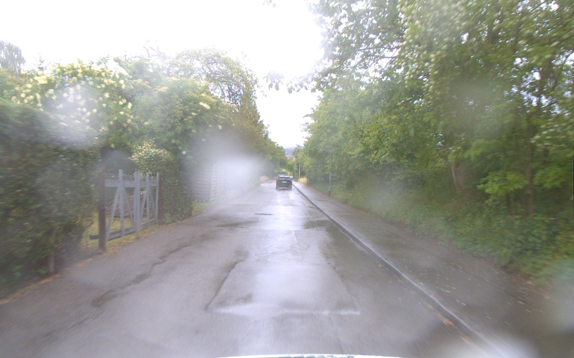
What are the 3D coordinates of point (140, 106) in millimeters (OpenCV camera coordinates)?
(-5260, -2323, 16737)

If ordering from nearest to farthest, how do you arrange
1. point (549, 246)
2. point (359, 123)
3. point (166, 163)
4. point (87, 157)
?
1. point (549, 246)
2. point (87, 157)
3. point (166, 163)
4. point (359, 123)

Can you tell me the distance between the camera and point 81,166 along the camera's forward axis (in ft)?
25.6

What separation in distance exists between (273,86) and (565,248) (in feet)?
21.9

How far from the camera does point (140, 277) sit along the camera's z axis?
7.19m

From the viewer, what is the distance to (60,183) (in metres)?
6.95

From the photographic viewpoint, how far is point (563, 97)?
270 inches

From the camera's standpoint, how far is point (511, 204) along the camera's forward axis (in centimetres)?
837

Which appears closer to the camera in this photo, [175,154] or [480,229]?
[480,229]

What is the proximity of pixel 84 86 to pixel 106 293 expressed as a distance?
1044cm

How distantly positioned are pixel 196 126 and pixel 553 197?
10370 millimetres

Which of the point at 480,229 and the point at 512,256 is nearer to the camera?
the point at 512,256

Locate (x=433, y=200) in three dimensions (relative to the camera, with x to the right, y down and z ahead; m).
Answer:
(3.96, 0.66, 13.42)

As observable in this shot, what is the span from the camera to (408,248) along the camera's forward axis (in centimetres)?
975

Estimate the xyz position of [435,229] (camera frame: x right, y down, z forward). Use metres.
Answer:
(3.41, 1.21, 11.41)

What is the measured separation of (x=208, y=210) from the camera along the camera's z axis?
66.7ft

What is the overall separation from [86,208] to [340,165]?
77.2 feet

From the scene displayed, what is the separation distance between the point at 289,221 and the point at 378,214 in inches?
138

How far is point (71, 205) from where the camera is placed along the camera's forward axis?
7.45 m

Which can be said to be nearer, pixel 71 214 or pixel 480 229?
pixel 71 214

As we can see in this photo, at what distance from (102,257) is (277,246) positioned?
364cm

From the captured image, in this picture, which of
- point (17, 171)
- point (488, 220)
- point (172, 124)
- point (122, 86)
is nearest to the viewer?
point (17, 171)

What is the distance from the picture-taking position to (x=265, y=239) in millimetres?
11779
